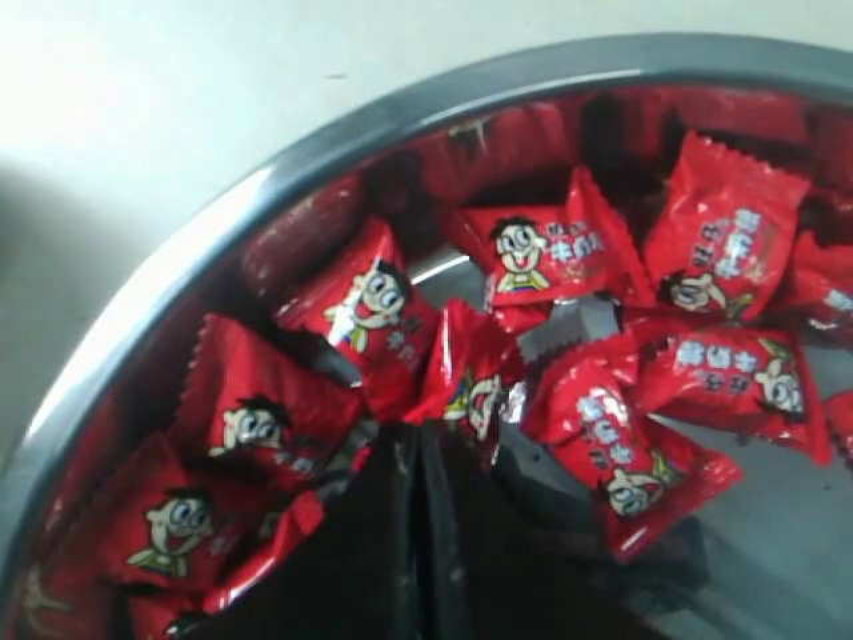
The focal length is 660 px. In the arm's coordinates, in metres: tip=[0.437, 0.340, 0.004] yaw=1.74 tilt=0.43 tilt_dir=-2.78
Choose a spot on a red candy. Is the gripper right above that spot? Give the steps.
Red candy: pixel (717, 246)
Going straight down, the gripper lands at: (429, 450)
Offset right in the picture ≈ 0.055 m
Offset up in the picture ≈ 0.042 m
Picture right, in the arm's axes = (cos(yaw), sin(yaw)) = (cos(1.74), sin(1.74)) = (-0.168, 0.986)
Picture up, in the arm's axes = (-sin(yaw), cos(yaw)) = (-0.986, -0.168)
Move = offset right · picture right + offset up · picture up = 0.055 · (-0.168, 0.986) + 0.042 · (-0.986, -0.168) = (-0.051, 0.047) m
New position = tip + move = (0.437, 0.340) + (-0.051, 0.047) = (0.386, 0.387) m
Distance to move = √((-0.051)² + 0.047²) = 0.069 m
Lined up (within 0.02 m)? 0.069 ≥ 0.02, so no
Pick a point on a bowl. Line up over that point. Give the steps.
Bowl: pixel (511, 120)
Going straight down, the gripper lands at: (429, 450)
Offset right in the picture ≈ 0.014 m
Offset up in the picture ≈ 0.060 m
Picture right, in the arm's axes = (cos(yaw), sin(yaw)) = (cos(1.74), sin(1.74)) = (-0.168, 0.986)
Picture up, in the arm's axes = (-sin(yaw), cos(yaw)) = (-0.986, -0.168)
Move = offset right · picture right + offset up · picture up = 0.014 · (-0.168, 0.986) + 0.060 · (-0.986, -0.168) = (-0.062, 0.004) m
New position = tip + move = (0.437, 0.340) + (-0.062, 0.004) = (0.375, 0.344) m
Distance to move = √((-0.062)² + 0.004²) = 0.062 m
Lined up before moving (within 0.02 m)? 0.062 ≥ 0.02, so no
